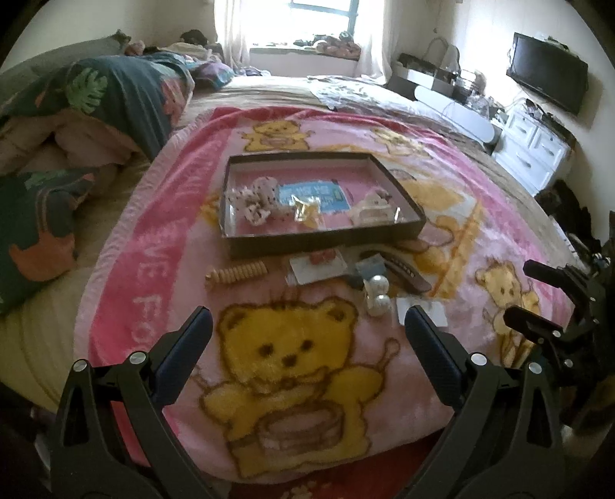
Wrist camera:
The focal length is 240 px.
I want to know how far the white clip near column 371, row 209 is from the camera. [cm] 34
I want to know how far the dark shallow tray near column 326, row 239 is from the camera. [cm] 31
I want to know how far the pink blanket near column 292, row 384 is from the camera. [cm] 20
